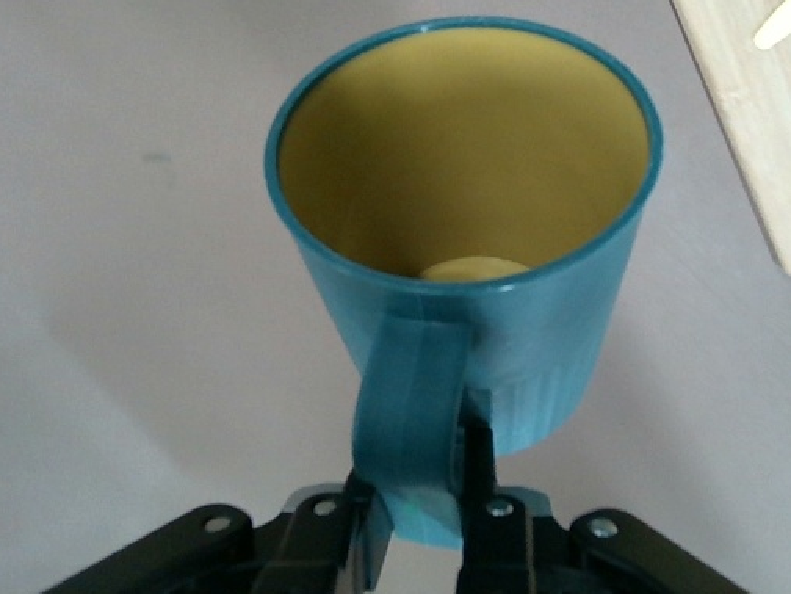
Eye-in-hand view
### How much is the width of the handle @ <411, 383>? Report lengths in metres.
0.019 metres.

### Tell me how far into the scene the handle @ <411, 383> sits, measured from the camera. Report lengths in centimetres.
11.3 centimetres.

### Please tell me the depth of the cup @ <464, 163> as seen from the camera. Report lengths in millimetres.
180 millimetres.

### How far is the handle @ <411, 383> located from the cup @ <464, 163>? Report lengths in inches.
3.3 inches.

